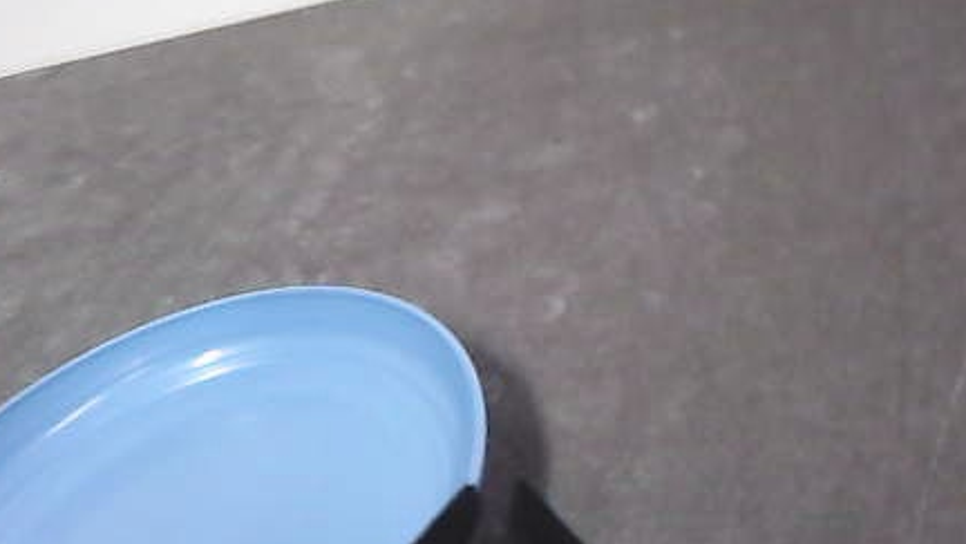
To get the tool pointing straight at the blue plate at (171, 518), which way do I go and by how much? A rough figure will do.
0.10 meters to the left / 0.11 meters down
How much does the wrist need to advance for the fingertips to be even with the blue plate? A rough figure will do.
Approximately 0.16 meters
